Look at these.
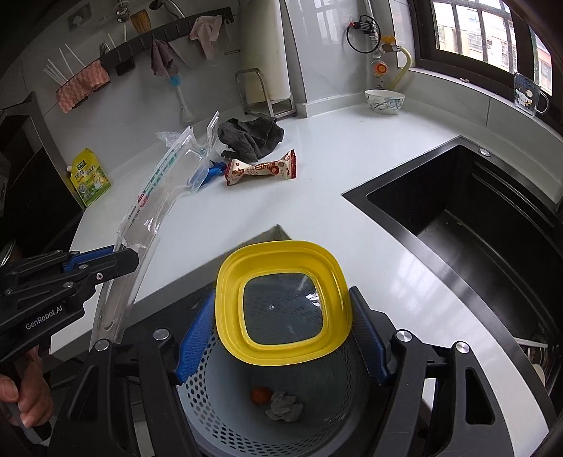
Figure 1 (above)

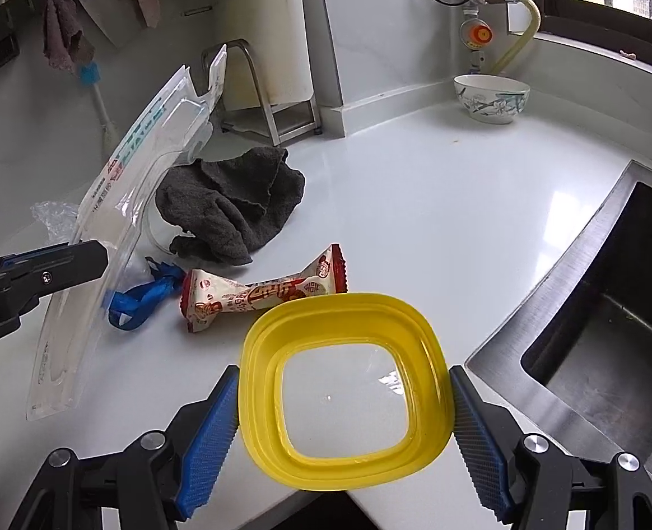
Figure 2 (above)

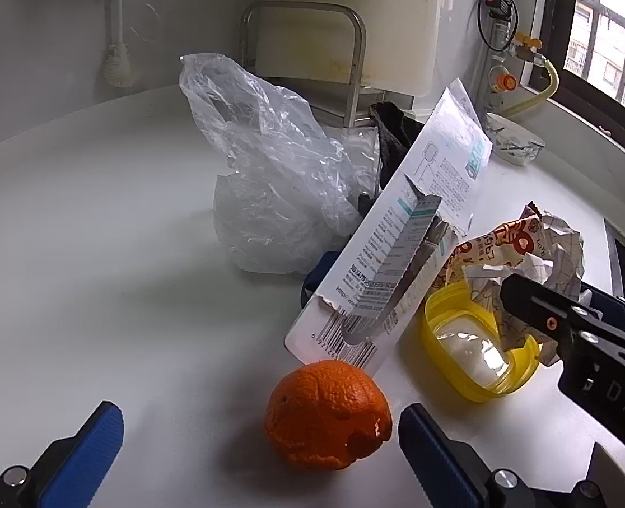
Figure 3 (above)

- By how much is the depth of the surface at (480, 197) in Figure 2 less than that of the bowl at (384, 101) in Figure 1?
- 0.158 m
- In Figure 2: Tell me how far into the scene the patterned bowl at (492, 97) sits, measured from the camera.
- 0.393 m
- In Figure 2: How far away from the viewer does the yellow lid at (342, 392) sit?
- 0.182 m
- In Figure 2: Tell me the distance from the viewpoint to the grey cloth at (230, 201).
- 0.262 m
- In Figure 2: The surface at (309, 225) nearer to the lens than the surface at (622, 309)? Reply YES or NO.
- YES
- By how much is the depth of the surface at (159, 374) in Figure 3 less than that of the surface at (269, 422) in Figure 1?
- 0.162 m
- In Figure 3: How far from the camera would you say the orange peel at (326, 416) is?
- 0.101 m
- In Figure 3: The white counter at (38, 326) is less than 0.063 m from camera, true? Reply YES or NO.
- NO
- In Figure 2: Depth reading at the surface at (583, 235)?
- 0.239 m
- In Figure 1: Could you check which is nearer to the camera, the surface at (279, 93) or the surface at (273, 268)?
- the surface at (273, 268)
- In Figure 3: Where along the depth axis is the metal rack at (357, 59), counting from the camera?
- 0.357 m
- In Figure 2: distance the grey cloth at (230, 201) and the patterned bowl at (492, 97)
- 0.373 m
